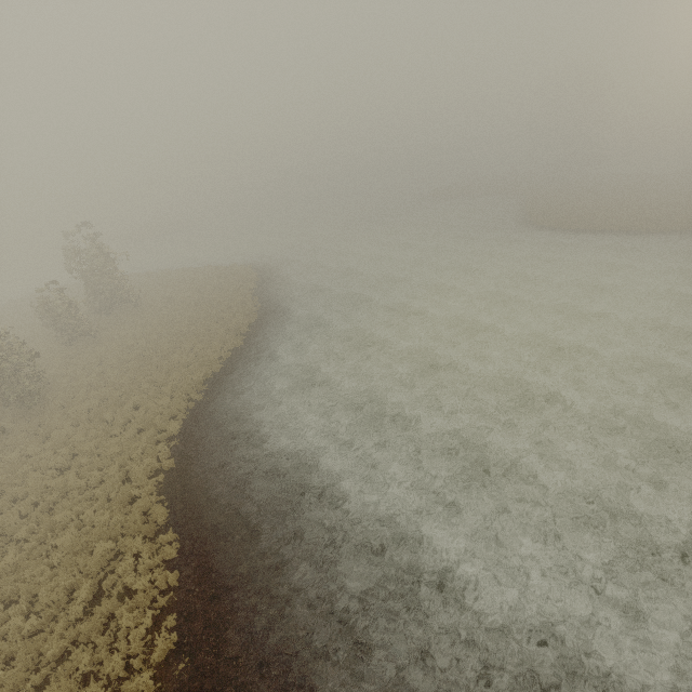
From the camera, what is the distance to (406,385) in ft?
61.6

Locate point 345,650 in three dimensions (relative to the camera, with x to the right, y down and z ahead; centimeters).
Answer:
(-1, 805, 915)

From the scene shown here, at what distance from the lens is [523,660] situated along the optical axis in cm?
865

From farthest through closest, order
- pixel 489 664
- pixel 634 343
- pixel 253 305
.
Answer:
pixel 253 305
pixel 634 343
pixel 489 664

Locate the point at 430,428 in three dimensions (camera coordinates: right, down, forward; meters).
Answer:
(3.88, 3.78, 15.82)

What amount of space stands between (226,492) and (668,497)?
15985mm

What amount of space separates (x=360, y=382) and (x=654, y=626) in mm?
13722

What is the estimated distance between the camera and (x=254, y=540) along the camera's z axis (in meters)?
12.0

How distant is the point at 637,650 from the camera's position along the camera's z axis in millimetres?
8594

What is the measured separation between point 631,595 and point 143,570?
1465cm

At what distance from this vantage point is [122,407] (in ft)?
62.4

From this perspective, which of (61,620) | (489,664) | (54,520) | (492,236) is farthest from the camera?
(492,236)

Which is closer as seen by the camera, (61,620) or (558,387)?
(61,620)

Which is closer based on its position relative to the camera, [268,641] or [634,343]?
[268,641]

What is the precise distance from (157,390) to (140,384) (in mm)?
2104

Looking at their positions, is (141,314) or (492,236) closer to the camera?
(141,314)

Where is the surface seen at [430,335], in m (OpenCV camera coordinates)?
(5.69, -0.69, 23.19)

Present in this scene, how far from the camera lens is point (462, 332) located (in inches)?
911
